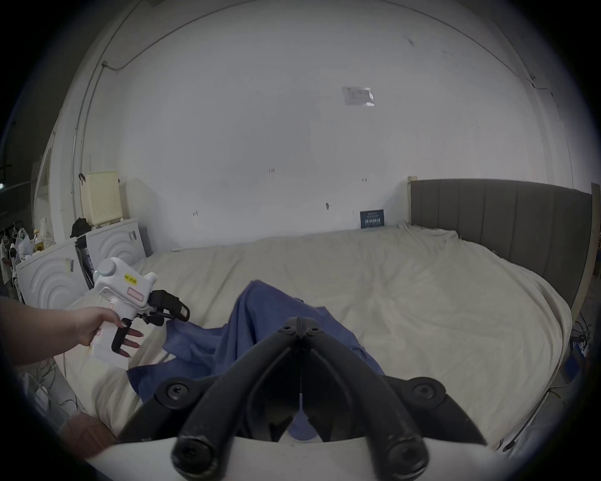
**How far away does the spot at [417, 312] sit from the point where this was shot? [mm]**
about 325 millimeters

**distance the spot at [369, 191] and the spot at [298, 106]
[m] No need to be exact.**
about 0.77 meters

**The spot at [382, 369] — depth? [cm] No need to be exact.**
about 22 centimeters

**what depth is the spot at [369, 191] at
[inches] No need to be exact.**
about 45 inches

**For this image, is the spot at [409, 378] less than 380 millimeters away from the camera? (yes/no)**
yes

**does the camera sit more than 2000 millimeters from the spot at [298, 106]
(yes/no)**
no

